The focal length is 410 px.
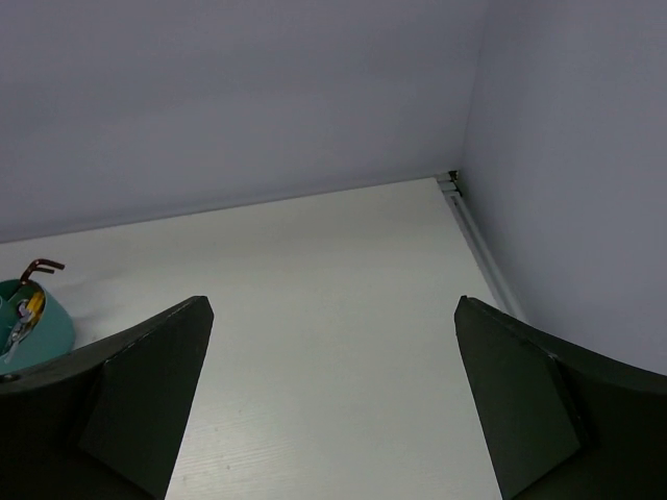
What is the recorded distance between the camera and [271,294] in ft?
2.16

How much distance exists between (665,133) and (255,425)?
53.3cm

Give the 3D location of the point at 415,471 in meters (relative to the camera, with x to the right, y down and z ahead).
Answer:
(0.099, 0.258, 0.471)

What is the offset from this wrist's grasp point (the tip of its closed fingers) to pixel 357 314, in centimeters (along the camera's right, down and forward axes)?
(4.2, 7.8, 47.2)

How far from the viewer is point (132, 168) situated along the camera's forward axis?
0.74 metres

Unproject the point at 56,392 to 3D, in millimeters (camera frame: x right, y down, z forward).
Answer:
(-46, 24, 69)

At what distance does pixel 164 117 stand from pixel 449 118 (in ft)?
1.65

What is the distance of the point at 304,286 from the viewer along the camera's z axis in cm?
66.3

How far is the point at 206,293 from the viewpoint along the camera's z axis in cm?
67.1

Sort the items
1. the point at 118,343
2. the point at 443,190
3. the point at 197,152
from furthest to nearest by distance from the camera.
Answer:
the point at 443,190 → the point at 197,152 → the point at 118,343

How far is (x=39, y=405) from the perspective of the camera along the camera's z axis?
64mm

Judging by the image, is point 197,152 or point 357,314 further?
point 197,152

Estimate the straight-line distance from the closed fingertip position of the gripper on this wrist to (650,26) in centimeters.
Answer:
40.8

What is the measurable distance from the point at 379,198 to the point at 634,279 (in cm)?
45.2

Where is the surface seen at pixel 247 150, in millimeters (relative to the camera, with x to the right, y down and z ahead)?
(-150, -178, 748)

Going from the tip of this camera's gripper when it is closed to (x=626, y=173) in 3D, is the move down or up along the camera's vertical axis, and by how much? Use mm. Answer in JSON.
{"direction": "up", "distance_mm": 95}

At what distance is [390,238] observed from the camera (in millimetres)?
719

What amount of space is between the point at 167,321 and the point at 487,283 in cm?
60.0

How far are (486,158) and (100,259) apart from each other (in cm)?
70.9

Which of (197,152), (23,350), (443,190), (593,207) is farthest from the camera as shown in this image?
(443,190)

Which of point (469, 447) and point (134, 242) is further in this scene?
point (134, 242)

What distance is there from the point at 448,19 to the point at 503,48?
0.323 feet

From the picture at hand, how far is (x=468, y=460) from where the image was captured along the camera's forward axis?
0.47 metres

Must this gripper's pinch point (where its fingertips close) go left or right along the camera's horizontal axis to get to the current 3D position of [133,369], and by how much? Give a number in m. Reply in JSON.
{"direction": "left", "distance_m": 0.045}

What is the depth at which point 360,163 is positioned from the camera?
801 mm

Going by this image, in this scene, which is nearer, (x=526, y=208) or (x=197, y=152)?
(x=526, y=208)

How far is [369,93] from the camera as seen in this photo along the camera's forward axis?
699 millimetres
